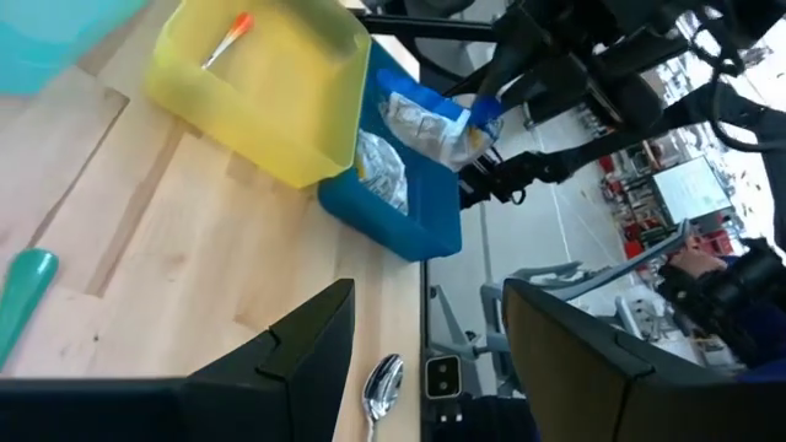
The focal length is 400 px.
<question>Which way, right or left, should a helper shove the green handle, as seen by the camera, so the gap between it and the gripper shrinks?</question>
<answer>right</answer>
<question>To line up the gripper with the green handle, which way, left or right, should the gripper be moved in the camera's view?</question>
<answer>left</answer>
